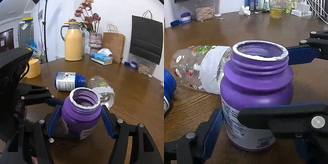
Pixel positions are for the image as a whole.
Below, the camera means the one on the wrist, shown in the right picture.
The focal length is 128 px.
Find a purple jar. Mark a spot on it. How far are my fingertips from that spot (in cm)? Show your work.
Where the fingertips would meet: at (253, 110), depth ≈ 13.1 cm
Purple jar: at (257, 95), depth ≈ 8.3 cm
Forward = object depth - fingertip depth = 8.3 - 13.1 = -4.8 cm
Right of the fingertips ≈ 0.3 cm
Down from the fingertips ≈ -2.3 cm
Distance = sqrt(forward^2 + right^2 + down^2) = sqrt((-4.8)^2 + 0.3^2 + (-2.3)^2) = 5.3 cm
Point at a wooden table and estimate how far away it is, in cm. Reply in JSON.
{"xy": [234, 37], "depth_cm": 36.7}
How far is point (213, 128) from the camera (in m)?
0.086
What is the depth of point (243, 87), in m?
0.081
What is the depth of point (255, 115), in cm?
7.3
